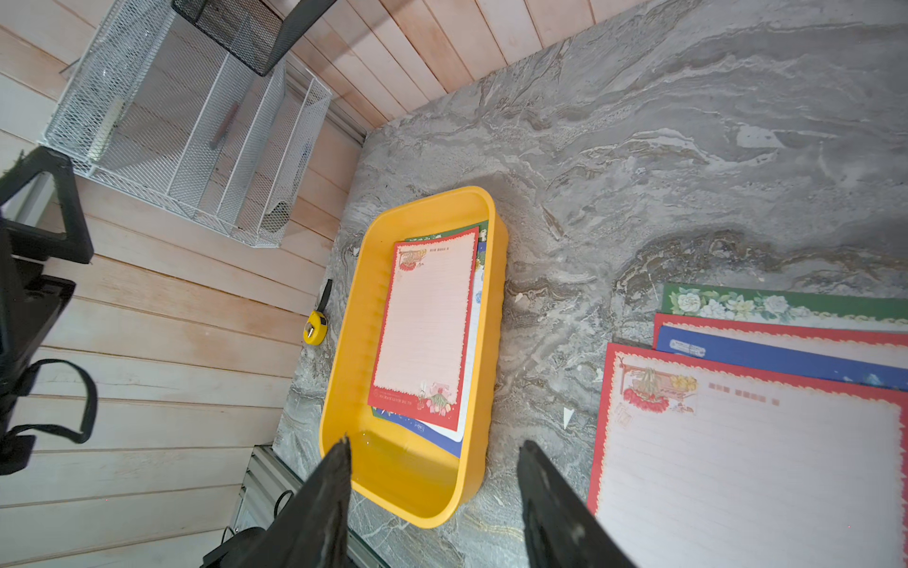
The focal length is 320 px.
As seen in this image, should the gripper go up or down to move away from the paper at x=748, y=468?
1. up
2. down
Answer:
1.
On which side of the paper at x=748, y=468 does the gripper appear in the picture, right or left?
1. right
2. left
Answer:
2.
